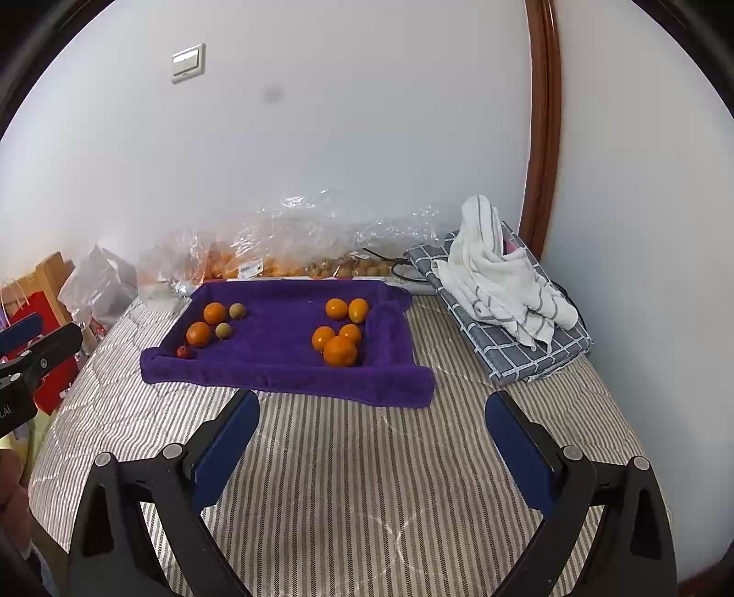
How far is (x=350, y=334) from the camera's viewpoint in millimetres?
372

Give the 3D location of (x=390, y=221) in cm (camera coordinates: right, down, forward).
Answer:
(3.3, -16.3, 48.6)

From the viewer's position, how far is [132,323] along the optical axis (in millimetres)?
422

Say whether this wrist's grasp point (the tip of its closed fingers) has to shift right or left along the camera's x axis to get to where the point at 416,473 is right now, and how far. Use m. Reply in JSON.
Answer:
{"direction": "right", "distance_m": 0.043}

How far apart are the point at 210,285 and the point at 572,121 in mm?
817

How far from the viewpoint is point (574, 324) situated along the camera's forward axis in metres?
0.359

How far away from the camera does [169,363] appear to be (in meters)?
0.304

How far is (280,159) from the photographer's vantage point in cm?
50.2

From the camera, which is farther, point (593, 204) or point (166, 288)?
point (166, 288)

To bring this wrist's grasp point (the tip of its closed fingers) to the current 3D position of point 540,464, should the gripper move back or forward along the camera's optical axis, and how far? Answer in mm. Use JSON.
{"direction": "back", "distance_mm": 67}

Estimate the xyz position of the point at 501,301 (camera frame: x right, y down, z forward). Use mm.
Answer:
(182, -15, 370)

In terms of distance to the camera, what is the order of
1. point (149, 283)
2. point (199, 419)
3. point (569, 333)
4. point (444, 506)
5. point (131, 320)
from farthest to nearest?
point (149, 283), point (131, 320), point (569, 333), point (199, 419), point (444, 506)

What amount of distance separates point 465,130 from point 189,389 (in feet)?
2.262

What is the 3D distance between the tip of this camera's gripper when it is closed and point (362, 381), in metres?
0.182

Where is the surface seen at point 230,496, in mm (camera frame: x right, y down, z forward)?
(-138, 179, 208)

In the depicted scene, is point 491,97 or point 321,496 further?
point 491,97

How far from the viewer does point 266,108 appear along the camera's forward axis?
0.434m

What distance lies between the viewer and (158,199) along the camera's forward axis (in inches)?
19.70

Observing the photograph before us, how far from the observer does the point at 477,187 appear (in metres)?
0.566

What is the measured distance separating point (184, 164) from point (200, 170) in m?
0.049

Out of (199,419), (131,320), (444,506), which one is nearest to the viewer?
(444,506)

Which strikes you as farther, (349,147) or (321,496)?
(349,147)

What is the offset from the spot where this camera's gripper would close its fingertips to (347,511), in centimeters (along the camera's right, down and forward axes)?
(-2.3, 14.3, 8.0)

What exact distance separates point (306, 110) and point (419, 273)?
402 mm

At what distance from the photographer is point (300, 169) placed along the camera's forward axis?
519 millimetres

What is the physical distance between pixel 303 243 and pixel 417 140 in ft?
1.045

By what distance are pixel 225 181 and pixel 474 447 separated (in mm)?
658
